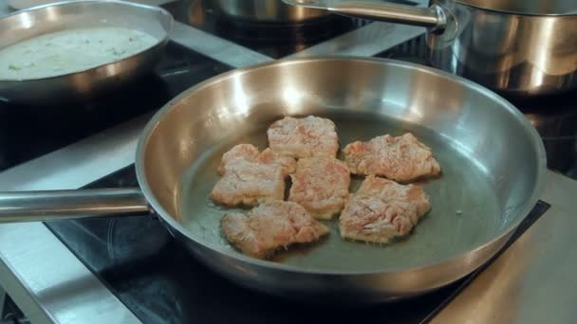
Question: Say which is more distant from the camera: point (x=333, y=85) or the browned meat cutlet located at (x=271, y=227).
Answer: My answer is point (x=333, y=85).

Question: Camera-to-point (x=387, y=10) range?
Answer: It's roughly 0.867 m from the lens.

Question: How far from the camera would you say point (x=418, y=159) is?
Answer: Roughly 0.773 m from the viewpoint.

